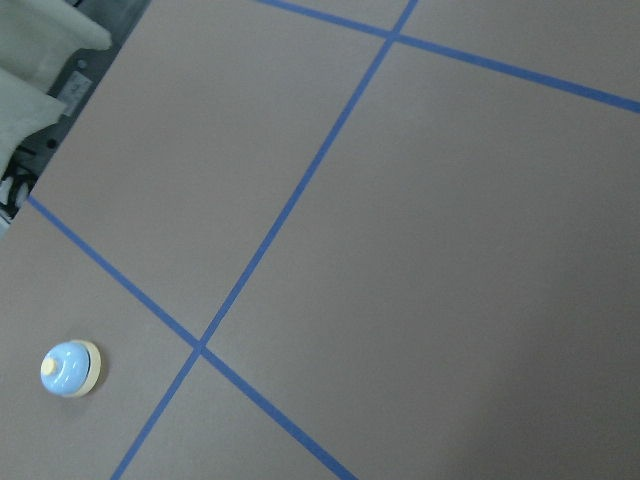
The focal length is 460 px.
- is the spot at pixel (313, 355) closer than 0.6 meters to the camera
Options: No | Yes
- Yes
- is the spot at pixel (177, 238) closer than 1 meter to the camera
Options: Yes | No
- Yes
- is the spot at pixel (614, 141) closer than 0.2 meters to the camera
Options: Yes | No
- No
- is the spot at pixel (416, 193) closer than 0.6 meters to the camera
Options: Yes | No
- Yes
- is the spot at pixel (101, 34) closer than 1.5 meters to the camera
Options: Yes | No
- Yes
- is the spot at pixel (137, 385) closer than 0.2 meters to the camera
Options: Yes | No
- No
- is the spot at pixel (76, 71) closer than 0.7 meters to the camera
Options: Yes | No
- No
